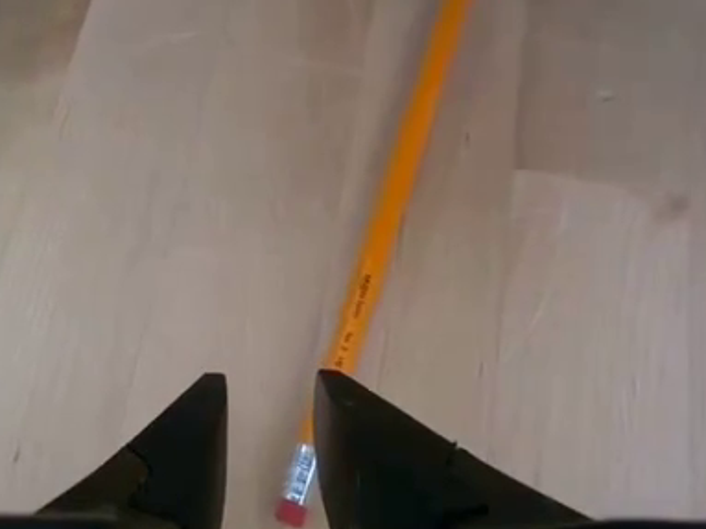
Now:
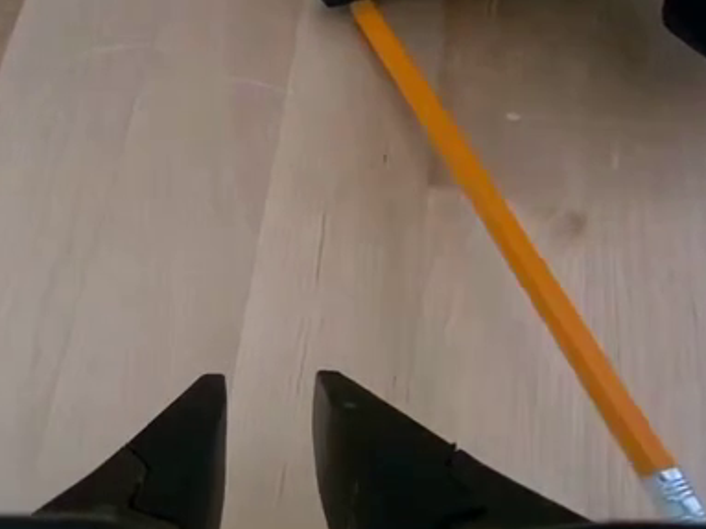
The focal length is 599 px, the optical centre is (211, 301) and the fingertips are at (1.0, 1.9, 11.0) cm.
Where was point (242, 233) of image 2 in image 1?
[320, 221]
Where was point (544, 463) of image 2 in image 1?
[644, 464]
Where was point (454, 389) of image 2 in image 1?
[544, 389]
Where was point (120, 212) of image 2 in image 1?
[195, 202]
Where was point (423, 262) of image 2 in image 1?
[508, 248]
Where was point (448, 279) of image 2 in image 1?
[536, 267]
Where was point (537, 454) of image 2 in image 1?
[635, 454]
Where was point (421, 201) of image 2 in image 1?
[506, 184]
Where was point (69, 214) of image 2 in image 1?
[143, 204]
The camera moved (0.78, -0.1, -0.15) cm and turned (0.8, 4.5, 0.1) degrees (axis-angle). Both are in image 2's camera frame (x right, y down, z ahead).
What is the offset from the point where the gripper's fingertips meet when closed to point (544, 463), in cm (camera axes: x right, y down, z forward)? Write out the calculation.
Same point in image 1: (644, 464)
Lens distortion: small
Corrected for the turn = (644, 464) rotated by (-0.8, -4.5, -0.1) degrees = (578, 464)
Parallax in x = 578 - 544 = 34 px
Pixels from centre = 578 - 211 = 367 px
Depth = (focal length · move right - pixels from centre · move ahead) / parallax = (599 · 0.78 - 367 · (-0.15)) / 34 = (467.22 - (-55.05)) / 34 = 522.27 / 34 = 15.4 cm
Right of the camera = (x - centre x) · depth / focal length = (544 - 211) · 15.4 / 599 = 8.6 cm
Down from the camera = (y - centre y) · depth / focal length = (463 - 301) · 15.4 / 599 = 4.2 cm
Offset = (right, down, depth) - fingertips = (8.6, 4.2, 15.4) - (1.0, 1.9, 11.0) = (7.6, 2.3, 4.4) cm
Is that point where the fingertips would close? no
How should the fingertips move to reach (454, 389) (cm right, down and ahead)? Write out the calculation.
Same point in image 1: (544, 389)
Lens distortion: small
Corrected for the turn = (544, 389) rotated by (-0.8, -4.5, -0.1) degrees = (486, 393)
Parallax in x = 486 - 454 = 32 px
Pixels from centre = 486 - 211 = 275 px
Depth = (focal length · move right - pixels from centre · move ahead) / parallax = (599 · 0.78 - 275 · (-0.15)) / 32 = (467.22 - (-41.25)) / 32 = 508.47 / 32 = 15.9 cm
Right of the camera = (x - centre x) · depth / focal length = (454 - 211) · 15.9 / 599 = 6.5 cm
Down from the camera = (y - centre y) · depth / focal length = (389 - 301) · 15.9 / 599 = 2.3 cm
Offset = (right, down, depth) - fingertips = (6.5, 2.3, 15.9) - (1.0, 1.9, 11.0) = (5.5, 0.4, 4.9) cm
Is that point where the fingertips would close? no
